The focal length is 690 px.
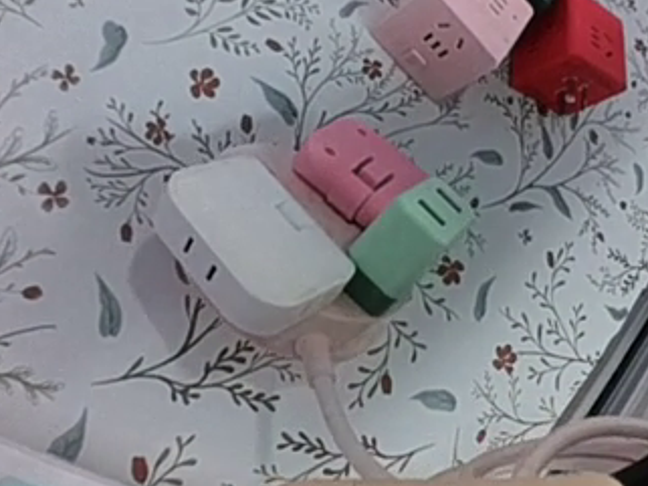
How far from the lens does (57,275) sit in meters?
0.275

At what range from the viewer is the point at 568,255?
1.432 feet

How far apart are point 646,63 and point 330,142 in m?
0.408

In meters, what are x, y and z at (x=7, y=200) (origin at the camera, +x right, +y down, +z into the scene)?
(-0.133, -0.017, 0.269)

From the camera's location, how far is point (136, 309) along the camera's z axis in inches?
11.40

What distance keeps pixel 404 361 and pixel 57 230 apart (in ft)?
0.605

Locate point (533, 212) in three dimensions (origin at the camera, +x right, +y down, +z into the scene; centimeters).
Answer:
(13.4, -1.9, 42.7)

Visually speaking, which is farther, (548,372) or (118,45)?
(548,372)

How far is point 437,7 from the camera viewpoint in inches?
13.63

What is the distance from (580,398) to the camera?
414 millimetres

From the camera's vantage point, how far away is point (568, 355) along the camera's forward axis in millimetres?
415

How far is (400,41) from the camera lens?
0.378 m

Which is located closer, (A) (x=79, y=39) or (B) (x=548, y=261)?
(A) (x=79, y=39)

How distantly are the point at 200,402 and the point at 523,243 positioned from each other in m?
0.227

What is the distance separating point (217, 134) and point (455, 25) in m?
0.138

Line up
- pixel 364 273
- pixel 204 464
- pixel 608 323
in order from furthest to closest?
pixel 608 323 > pixel 204 464 > pixel 364 273

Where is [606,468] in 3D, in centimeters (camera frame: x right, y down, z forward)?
(9.2, 7.6, 20.7)

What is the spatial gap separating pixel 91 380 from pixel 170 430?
0.040m

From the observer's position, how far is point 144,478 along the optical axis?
0.274 metres

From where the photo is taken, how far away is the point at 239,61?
0.340 m

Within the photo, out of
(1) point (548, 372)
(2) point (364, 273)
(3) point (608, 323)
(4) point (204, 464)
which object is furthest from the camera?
(3) point (608, 323)

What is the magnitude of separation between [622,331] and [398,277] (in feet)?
0.905

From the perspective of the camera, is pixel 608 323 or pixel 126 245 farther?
pixel 608 323
